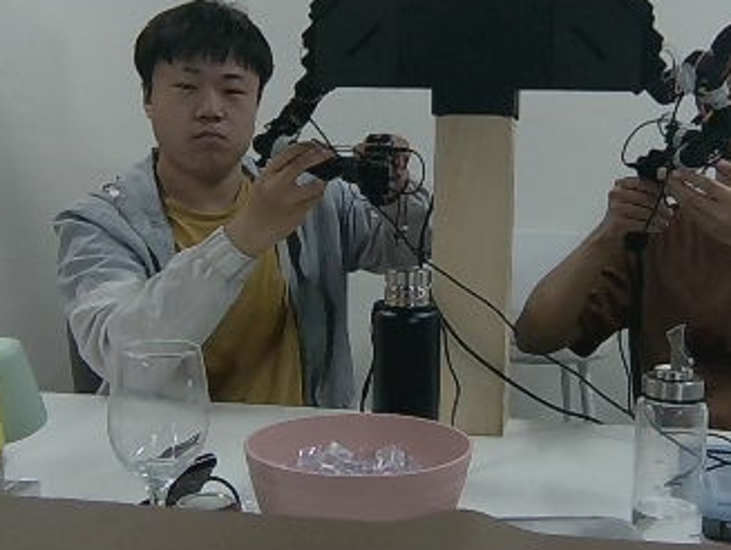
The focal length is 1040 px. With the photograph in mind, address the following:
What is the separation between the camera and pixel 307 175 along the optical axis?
128.7cm

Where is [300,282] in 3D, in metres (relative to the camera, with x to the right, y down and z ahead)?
(-0.097, 0.011, 1.584)

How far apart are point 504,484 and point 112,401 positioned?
464mm

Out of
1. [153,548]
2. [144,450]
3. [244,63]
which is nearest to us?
[153,548]

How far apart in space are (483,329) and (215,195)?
20.48 inches

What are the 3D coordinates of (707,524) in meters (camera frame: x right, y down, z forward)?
(0.311, 0.227, 0.938)

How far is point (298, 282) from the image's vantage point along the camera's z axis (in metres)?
1.583

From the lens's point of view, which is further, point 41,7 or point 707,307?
point 41,7

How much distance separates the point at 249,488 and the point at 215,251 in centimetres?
35.7

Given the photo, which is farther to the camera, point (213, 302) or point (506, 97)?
point (213, 302)

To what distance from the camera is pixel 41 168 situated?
8.773 feet

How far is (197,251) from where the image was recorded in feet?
4.306

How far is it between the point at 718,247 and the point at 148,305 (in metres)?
0.864

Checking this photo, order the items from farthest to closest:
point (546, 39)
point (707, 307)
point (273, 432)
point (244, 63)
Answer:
point (707, 307) → point (244, 63) → point (546, 39) → point (273, 432)

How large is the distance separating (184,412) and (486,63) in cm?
62.8

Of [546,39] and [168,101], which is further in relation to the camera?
[168,101]

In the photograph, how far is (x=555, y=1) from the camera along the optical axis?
3.912 feet

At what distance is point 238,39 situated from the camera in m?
1.457

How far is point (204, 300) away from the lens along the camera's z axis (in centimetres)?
131.3

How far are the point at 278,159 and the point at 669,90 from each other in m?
0.485

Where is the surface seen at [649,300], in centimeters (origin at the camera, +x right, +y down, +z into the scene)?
(45.8, 4.2, 165.7)

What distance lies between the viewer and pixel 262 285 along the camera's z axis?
60.56 inches

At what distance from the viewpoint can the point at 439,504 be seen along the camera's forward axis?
2.740ft
